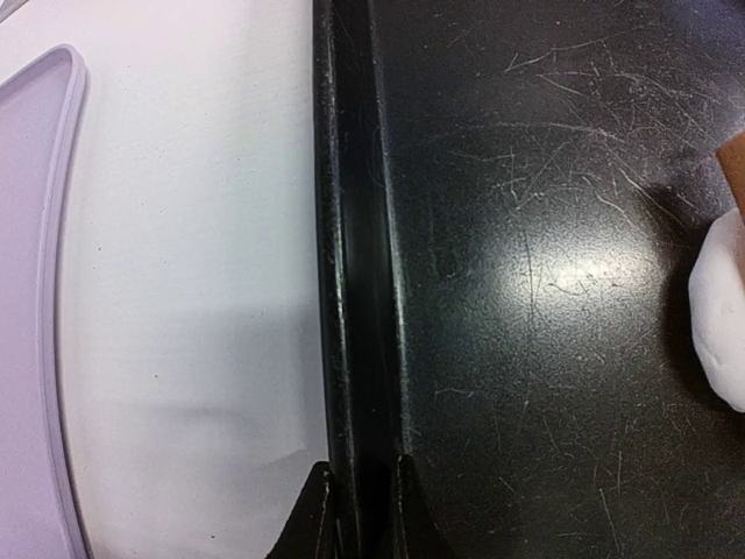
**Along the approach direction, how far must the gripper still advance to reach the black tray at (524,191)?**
4.1cm

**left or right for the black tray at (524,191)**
right

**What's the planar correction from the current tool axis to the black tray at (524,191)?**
right by 4.5cm / up by 6.4cm

